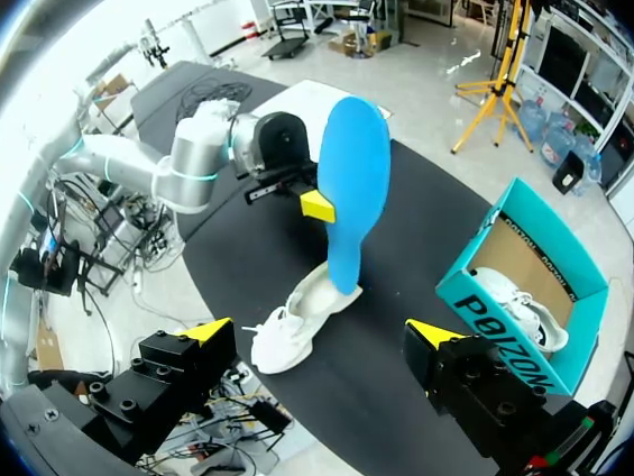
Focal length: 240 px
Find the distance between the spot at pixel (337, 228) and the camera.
0.258 metres
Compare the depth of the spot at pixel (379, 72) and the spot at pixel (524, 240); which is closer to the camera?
The spot at pixel (524, 240)
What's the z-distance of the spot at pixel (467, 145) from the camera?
1.527 metres
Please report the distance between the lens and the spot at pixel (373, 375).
0.417 metres
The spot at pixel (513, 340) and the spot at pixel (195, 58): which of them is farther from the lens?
The spot at pixel (195, 58)
